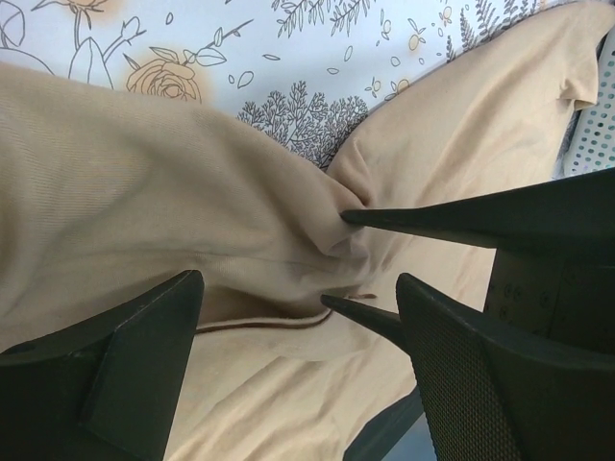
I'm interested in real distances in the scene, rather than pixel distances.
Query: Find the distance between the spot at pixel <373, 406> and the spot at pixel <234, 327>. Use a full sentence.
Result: The spot at pixel <373, 406> and the spot at pixel <234, 327> are 23.8 cm apart.
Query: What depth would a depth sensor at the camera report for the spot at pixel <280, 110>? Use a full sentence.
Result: From where the picture was taken, the spot at pixel <280, 110> is about 16.4 cm away.
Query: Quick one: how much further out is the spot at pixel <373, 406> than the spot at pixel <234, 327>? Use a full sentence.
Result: In this image, the spot at pixel <373, 406> is behind the spot at pixel <234, 327> by roughly 17.8 cm.
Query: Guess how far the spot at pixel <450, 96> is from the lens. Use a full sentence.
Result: The z-distance from the camera to the spot at pixel <450, 96> is 23.2 cm.
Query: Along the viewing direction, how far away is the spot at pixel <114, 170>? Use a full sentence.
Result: The estimated depth of the spot at pixel <114, 170> from the camera is 11.7 cm.
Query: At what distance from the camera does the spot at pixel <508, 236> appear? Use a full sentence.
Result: The range from the camera to the spot at pixel <508, 236> is 12.7 cm.
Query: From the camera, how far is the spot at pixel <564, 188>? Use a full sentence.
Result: The picture puts the spot at pixel <564, 188> at a depth of 11.4 cm.
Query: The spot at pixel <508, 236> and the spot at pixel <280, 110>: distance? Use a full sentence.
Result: The 3D distance between the spot at pixel <508, 236> and the spot at pixel <280, 110> comes to 10.4 cm.
